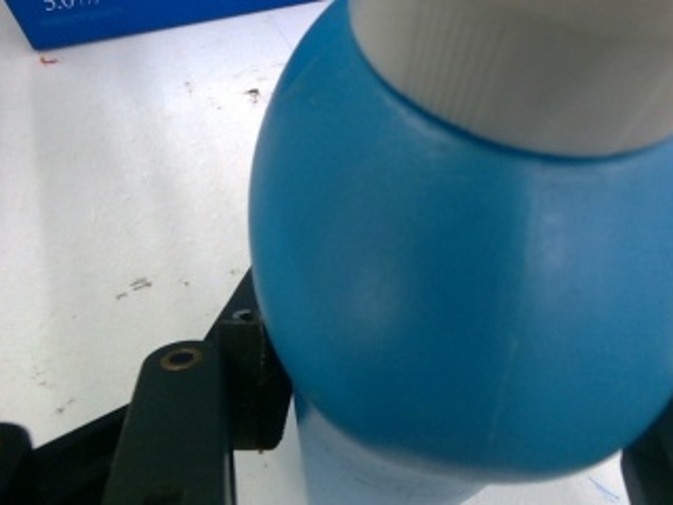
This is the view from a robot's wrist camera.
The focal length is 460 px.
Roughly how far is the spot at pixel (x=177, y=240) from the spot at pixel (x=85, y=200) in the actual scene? 0.058 metres
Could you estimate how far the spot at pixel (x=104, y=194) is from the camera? 0.250 metres
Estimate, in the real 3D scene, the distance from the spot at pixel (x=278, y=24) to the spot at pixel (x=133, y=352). 0.255 metres
